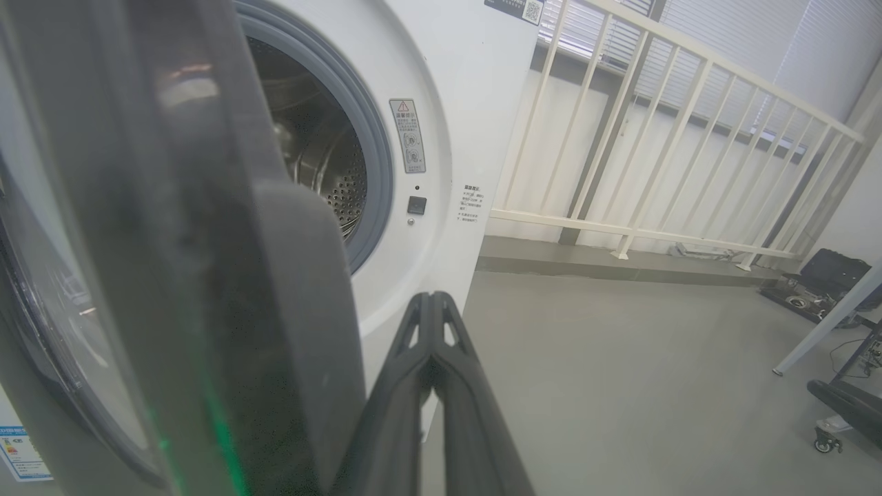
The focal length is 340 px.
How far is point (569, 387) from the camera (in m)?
0.81
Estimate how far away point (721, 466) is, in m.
0.68
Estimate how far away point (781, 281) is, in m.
1.87
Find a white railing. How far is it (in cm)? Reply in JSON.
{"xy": [742, 222], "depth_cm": 182.2}
